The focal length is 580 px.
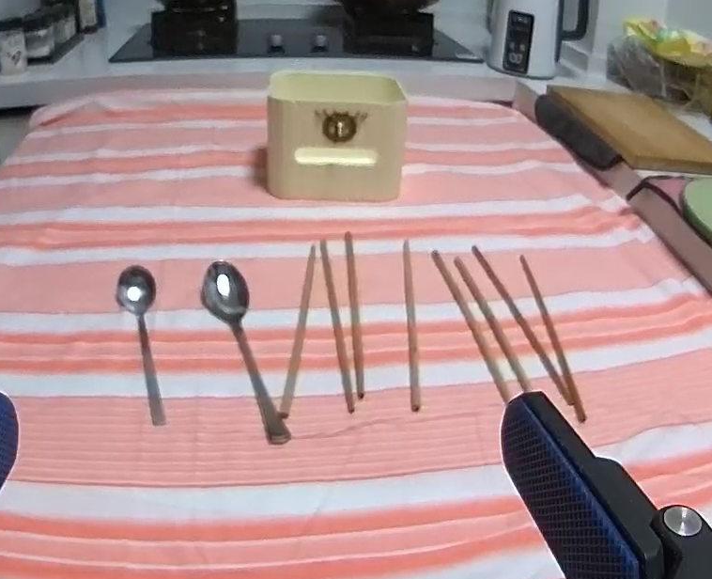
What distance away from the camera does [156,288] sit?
0.521 m

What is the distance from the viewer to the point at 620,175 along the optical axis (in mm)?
726

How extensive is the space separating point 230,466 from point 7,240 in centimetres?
39.6

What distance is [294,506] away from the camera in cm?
34.8

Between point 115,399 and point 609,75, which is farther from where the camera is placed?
point 609,75

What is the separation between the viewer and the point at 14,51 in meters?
0.899

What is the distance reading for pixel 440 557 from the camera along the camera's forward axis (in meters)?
0.319

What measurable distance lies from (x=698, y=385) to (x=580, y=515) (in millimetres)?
464

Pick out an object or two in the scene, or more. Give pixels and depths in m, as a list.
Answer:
- kettle (530, 13): 0.968 m
- cream utensil holder (334, 149): 0.652 m
- striped tablecloth (262, 511): 0.341 m

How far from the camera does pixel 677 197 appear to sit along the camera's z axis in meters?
0.627

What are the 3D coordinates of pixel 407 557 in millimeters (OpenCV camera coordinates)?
(35, 159, 320)

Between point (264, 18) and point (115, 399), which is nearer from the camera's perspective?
point (115, 399)

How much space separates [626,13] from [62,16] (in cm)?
125.5

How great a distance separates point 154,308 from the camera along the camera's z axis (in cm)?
49.6

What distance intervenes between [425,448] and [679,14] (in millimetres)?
1167

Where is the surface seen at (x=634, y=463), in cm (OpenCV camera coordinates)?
(21.1, 13.2, 38.6)

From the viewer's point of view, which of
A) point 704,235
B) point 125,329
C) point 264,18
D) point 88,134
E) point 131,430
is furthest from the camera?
point 264,18

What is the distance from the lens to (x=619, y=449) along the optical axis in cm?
39.7
